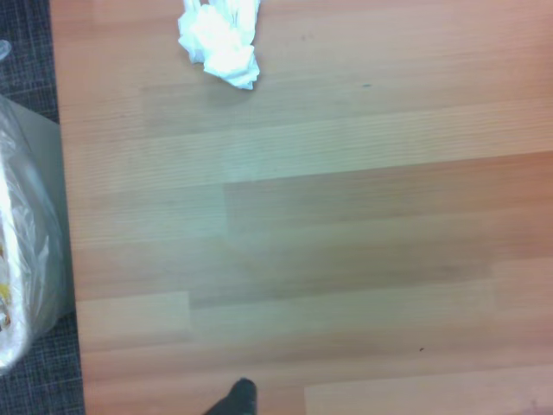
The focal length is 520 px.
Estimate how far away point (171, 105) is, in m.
0.428
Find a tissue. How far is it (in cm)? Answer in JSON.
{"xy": [218, 29], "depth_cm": 41.5}
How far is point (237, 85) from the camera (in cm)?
42.0
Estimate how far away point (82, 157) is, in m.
0.427
